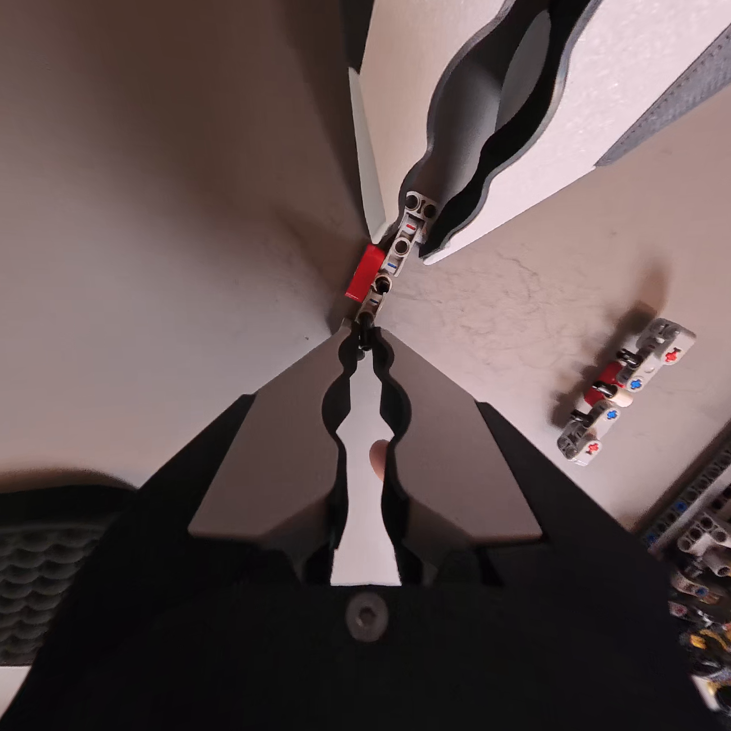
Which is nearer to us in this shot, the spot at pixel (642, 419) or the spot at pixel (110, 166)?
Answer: the spot at pixel (110, 166)
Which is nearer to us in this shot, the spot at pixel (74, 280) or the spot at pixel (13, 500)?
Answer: the spot at pixel (74, 280)
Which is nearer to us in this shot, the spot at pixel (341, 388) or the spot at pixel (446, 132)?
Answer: the spot at pixel (341, 388)
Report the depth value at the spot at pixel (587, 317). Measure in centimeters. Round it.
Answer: 16 cm
